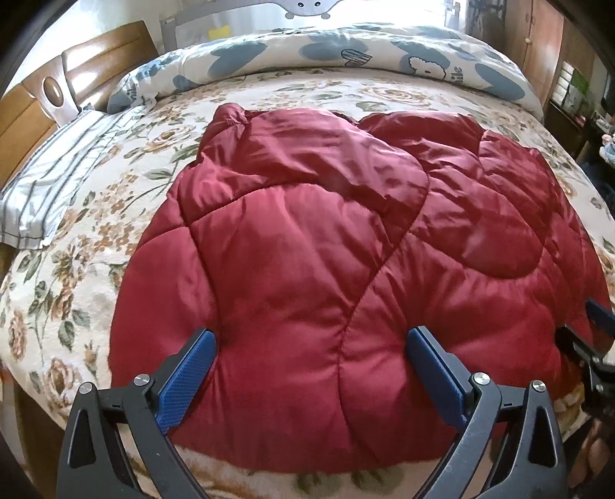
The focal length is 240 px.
range the surface at (261, 176) to the surface at (235, 314)	0.092 metres.
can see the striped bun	0.
3D dist the surface at (336, 183) to the rolled blue-and-white duvet seen at (346, 57)	0.859 metres.
